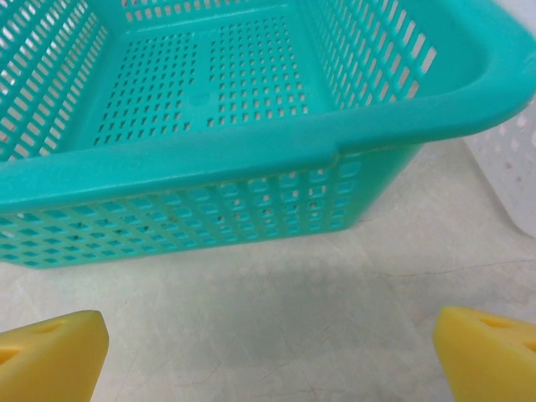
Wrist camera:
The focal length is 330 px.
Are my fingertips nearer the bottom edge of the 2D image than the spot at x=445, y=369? no
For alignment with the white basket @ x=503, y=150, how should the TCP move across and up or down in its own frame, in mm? right: 113 mm and up: 26 mm
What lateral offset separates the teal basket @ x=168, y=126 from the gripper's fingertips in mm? left: 75 mm
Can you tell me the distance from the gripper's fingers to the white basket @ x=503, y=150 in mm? ~143 mm
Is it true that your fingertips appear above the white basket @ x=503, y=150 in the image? no
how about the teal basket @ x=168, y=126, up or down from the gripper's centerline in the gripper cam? up
